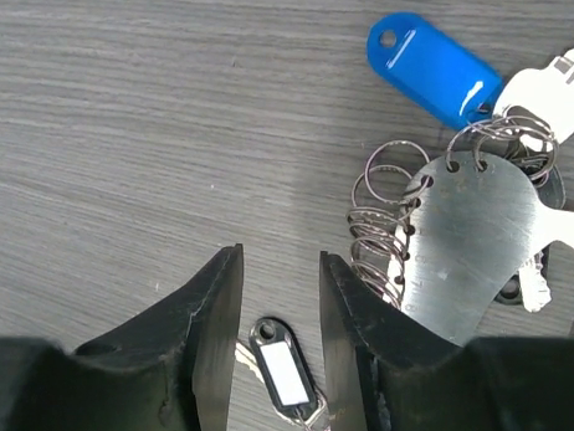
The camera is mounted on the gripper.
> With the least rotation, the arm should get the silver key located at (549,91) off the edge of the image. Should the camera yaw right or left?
left
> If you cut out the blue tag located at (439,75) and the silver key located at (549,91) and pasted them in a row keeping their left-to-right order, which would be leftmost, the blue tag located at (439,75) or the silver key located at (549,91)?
the blue tag
